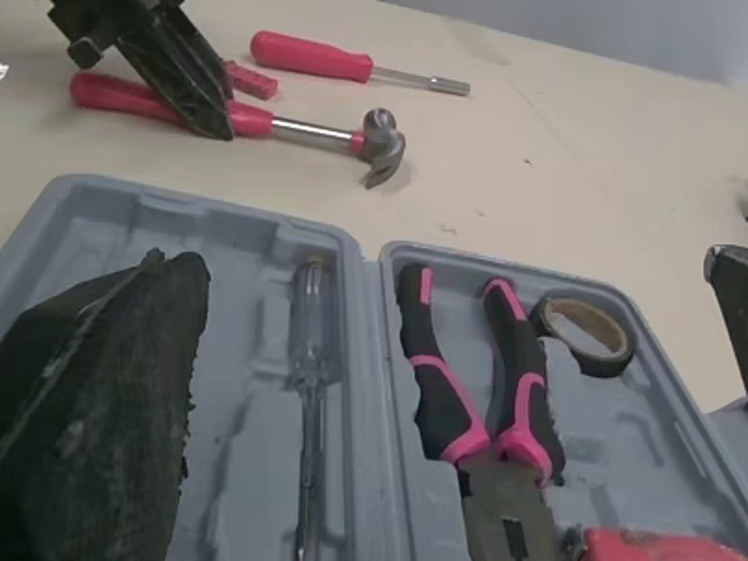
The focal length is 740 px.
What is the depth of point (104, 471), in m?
0.065
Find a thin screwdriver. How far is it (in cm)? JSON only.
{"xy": [306, 378], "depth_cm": 23.6}
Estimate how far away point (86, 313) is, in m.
0.072
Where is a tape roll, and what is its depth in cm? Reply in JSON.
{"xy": [589, 328], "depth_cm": 31.9}
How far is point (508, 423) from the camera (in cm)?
24.1
